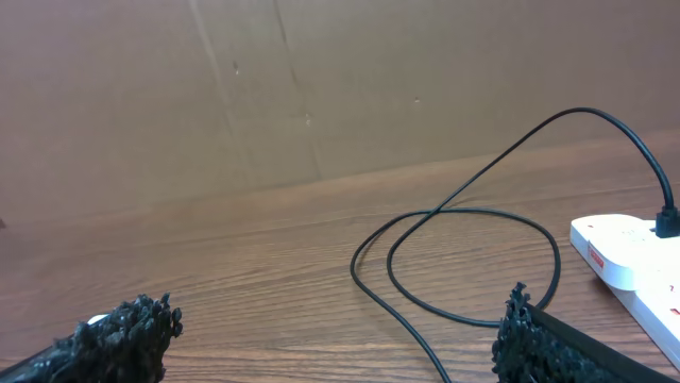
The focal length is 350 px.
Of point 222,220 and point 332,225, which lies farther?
point 222,220

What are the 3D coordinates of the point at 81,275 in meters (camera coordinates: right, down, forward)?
(-0.408, 0.136, 0.545)

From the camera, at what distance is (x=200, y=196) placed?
72.6 centimetres

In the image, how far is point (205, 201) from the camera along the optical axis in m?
0.699

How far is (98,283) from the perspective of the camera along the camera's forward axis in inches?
20.02

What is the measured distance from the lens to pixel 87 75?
648 millimetres

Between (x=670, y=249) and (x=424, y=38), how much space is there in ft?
1.355

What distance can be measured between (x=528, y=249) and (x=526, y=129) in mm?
285

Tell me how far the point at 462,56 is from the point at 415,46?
7.5 cm

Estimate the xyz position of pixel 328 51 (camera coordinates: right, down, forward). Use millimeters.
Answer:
(-13, -227, 565)

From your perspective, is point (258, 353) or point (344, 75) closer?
point (258, 353)

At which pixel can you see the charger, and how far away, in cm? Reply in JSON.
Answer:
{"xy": [473, 211], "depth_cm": 44.8}

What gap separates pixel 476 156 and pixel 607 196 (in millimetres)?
207

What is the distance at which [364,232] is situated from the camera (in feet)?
1.523

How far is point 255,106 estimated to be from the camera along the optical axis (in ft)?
2.050

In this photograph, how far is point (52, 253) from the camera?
644 mm

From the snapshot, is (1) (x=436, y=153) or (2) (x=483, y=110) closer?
(2) (x=483, y=110)

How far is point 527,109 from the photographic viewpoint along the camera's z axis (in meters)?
0.555
